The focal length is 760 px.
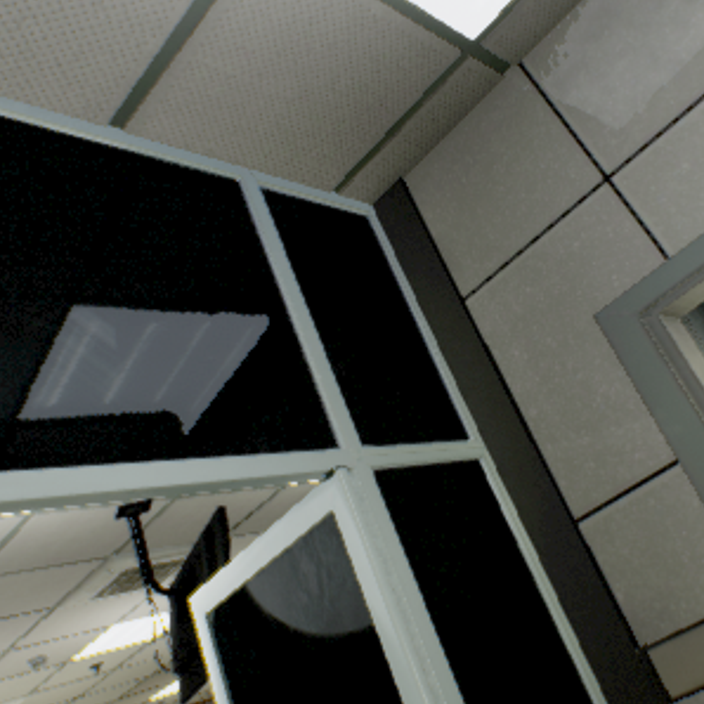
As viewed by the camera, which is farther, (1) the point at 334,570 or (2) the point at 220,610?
(2) the point at 220,610

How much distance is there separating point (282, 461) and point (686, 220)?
5.11 feet

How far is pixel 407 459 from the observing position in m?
2.64

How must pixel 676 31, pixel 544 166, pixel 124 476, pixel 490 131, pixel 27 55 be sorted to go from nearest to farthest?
1. pixel 124 476
2. pixel 27 55
3. pixel 676 31
4. pixel 544 166
5. pixel 490 131

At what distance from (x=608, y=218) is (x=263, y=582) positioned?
5.80 ft

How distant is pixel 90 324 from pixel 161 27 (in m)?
0.94

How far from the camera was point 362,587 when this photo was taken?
2.28m

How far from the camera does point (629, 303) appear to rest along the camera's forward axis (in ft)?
8.39

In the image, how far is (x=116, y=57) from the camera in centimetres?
242

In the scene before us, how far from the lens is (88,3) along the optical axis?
87.8 inches

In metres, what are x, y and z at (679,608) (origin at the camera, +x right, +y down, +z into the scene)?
(1.09, 0.85, 2.42)

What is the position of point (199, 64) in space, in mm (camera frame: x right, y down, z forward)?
(-481, -949, 2530)

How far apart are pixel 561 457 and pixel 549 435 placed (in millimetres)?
92

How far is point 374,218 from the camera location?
11.4 feet

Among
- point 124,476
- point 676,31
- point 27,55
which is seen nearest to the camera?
point 124,476

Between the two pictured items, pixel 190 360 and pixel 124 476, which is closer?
pixel 124 476

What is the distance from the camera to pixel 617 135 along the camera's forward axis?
265cm

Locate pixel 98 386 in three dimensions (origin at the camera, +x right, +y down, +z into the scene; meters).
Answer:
(-0.63, 0.08, 2.09)

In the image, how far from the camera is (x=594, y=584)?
2619 mm

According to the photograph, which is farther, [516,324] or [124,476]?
[516,324]

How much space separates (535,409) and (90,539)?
4169mm

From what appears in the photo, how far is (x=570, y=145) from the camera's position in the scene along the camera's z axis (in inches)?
110

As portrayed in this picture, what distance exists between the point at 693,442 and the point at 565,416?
0.50 meters
